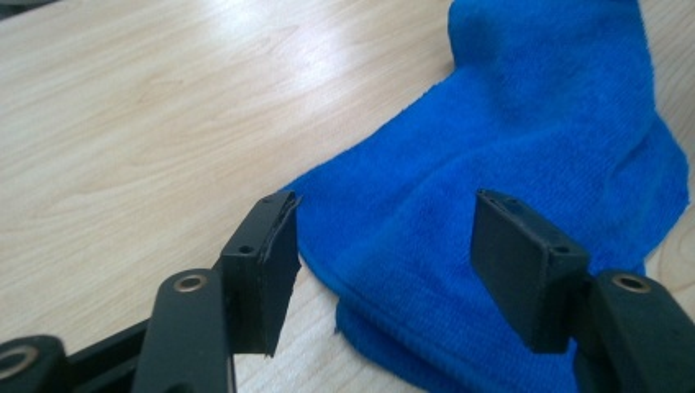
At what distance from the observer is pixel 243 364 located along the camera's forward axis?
0.141 metres

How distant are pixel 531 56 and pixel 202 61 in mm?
216

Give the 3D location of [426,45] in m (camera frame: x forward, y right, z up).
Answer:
(0.258, 0.057, 0.110)

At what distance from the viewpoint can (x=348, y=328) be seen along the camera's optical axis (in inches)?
5.67

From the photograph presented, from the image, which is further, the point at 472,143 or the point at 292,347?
the point at 472,143

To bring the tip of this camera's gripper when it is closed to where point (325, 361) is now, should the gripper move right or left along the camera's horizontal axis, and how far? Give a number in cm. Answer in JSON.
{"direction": "left", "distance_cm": 1.9}

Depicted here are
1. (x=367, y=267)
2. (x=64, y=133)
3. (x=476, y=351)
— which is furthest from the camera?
(x=64, y=133)

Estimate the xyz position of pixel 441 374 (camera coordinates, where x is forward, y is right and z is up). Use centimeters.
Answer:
(10.8, 2.8, -5.4)

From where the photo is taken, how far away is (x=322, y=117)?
0.219 m

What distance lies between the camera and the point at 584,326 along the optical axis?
0.207 feet

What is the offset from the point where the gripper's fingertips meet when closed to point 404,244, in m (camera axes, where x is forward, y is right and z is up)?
(0.029, 0.013, -0.012)

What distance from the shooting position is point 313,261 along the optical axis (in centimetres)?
16.0

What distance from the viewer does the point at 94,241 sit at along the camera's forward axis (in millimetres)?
176

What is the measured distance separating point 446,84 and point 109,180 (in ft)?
0.659

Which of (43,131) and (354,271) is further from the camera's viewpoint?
(43,131)

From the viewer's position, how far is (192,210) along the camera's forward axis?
0.604 ft

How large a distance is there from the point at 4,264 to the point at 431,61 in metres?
0.268

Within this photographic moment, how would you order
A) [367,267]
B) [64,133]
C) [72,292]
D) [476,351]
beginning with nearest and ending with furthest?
[476,351] → [367,267] → [72,292] → [64,133]

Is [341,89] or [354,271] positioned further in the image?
[341,89]

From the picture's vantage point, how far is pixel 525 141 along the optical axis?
0.538 feet

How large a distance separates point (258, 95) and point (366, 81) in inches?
2.84

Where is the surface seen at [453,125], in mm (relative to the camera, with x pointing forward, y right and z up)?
(198, 59, 40)

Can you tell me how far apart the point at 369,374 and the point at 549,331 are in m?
0.087

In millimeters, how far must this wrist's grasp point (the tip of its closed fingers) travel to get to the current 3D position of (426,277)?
34

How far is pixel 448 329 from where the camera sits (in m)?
0.113

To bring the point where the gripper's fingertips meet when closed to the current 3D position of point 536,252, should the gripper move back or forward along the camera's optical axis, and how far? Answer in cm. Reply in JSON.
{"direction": "back", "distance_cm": 4.5}

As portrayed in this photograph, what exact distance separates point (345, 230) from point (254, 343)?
3.95 inches
